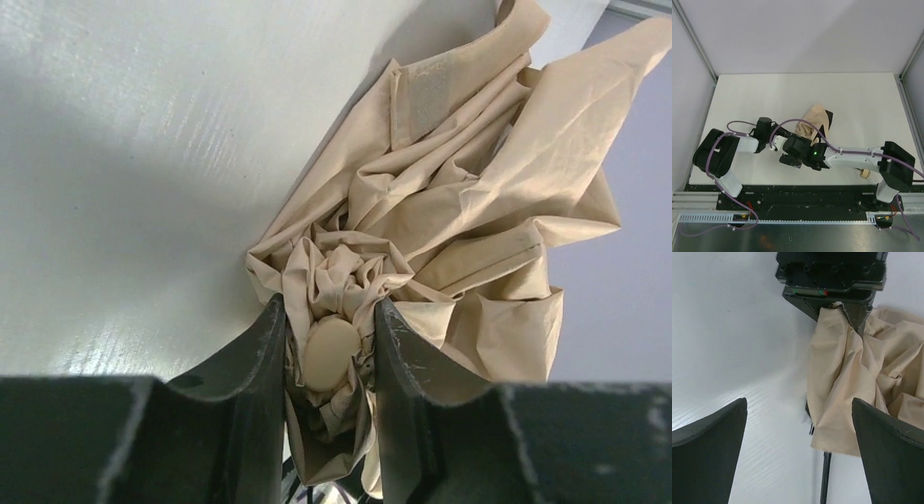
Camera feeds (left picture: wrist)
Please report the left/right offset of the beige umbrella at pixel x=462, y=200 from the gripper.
right: 0.051 m
